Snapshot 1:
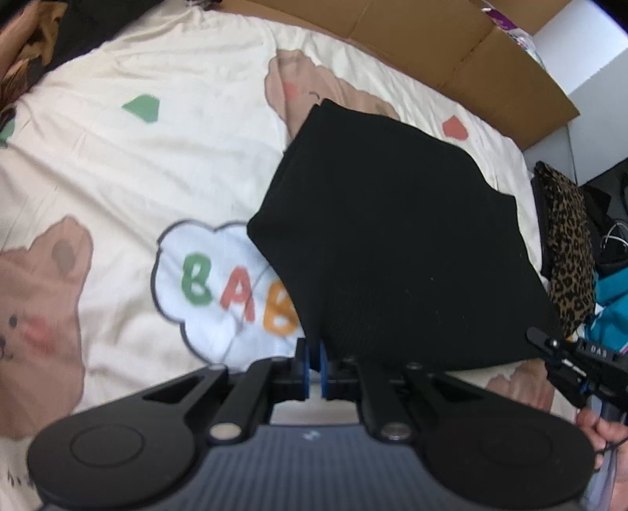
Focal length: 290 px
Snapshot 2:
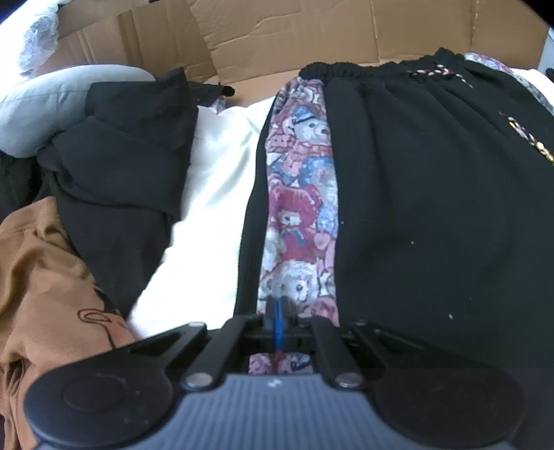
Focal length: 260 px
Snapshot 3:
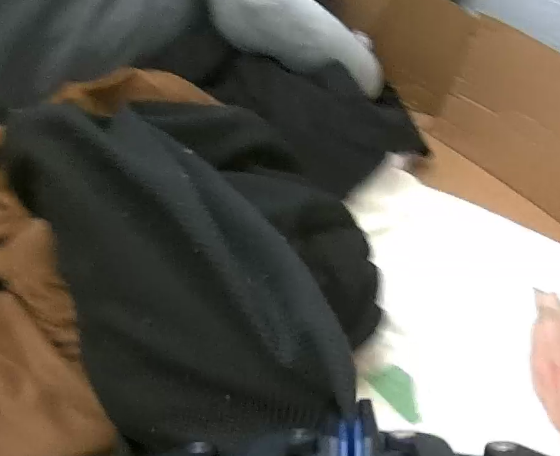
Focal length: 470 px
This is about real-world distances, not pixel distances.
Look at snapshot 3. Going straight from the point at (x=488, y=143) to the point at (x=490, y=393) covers 39 cm.
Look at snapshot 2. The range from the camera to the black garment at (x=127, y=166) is 17 cm.
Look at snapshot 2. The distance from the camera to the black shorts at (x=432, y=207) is 15 cm.
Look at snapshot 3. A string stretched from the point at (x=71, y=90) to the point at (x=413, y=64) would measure 46 cm.
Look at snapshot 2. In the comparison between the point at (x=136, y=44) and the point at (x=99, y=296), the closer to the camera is the point at (x=99, y=296).
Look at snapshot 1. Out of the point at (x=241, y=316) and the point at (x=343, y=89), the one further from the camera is the point at (x=343, y=89).
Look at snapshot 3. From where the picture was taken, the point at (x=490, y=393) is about 35 cm away.
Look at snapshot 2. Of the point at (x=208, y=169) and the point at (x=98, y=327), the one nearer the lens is the point at (x=98, y=327).
